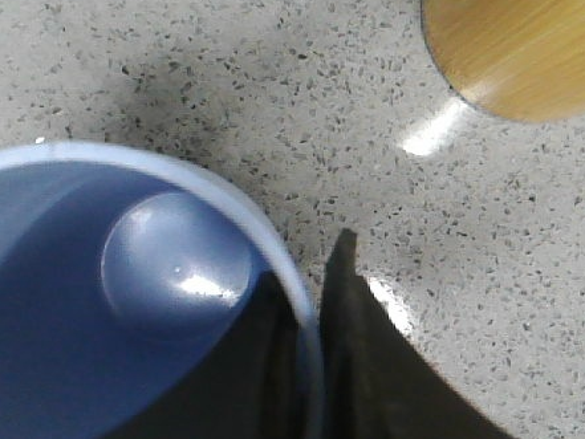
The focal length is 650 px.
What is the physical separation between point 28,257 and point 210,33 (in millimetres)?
108

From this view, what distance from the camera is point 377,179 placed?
8.95 inches

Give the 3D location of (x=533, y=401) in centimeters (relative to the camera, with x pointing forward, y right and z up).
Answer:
(22.9, 8.4, -6.3)

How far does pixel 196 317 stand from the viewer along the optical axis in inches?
7.89

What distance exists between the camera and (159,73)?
0.734 ft

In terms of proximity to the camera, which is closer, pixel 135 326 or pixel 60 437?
pixel 60 437

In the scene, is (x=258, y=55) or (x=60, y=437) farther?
(x=258, y=55)

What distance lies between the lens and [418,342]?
0.744 ft

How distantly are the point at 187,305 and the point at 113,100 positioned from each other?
7.6cm

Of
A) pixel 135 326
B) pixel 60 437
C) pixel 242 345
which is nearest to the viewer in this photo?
pixel 242 345

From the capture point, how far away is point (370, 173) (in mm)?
227

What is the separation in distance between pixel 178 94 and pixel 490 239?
0.121 m

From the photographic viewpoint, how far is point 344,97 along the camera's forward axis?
0.745 ft

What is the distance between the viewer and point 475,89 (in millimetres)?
214

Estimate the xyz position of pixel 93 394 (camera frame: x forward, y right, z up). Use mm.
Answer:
(162, -47, -42)

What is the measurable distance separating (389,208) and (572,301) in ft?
0.240

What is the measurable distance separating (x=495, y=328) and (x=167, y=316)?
0.370 ft

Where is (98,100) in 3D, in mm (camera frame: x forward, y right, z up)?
(222, -66, 41)

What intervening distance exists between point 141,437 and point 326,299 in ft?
0.177

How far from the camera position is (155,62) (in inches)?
8.81

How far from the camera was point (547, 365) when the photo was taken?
0.230 m

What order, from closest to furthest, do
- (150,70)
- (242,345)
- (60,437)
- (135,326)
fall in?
(242,345)
(60,437)
(135,326)
(150,70)
